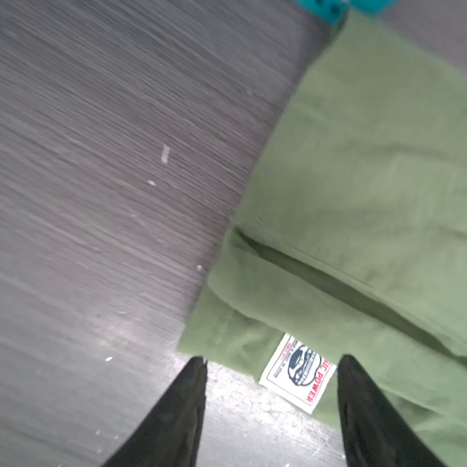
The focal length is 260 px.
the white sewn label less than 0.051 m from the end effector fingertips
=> no
